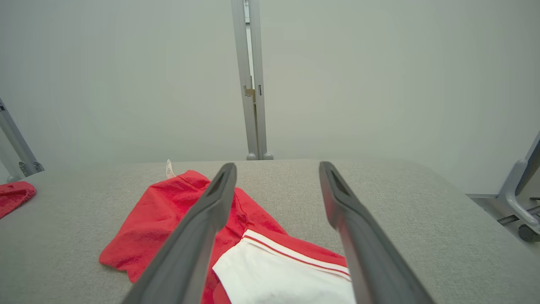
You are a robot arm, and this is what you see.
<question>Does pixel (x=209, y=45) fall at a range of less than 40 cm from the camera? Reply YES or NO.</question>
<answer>NO</answer>
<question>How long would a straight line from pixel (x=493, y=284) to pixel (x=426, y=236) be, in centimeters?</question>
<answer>Somewhere around 8.2 cm.</answer>
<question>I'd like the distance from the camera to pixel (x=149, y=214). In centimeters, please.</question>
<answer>About 29.8 cm from the camera.</answer>
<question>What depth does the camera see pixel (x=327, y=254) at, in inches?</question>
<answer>Depth: 9.5 in.</answer>
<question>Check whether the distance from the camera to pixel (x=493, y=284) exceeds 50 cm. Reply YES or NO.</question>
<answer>NO</answer>
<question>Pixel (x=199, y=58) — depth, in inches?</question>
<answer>It's about 26.5 in away.</answer>
